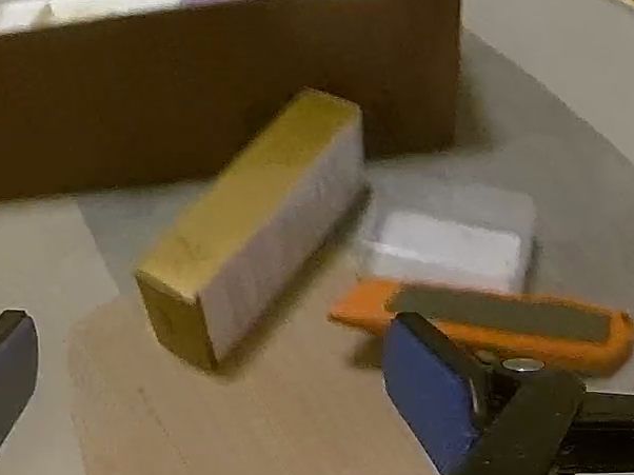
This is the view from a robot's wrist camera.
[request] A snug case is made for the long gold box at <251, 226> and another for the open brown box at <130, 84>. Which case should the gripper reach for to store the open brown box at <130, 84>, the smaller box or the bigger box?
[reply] The bigger box
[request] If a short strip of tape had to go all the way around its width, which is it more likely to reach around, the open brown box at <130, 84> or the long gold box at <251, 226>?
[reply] The long gold box
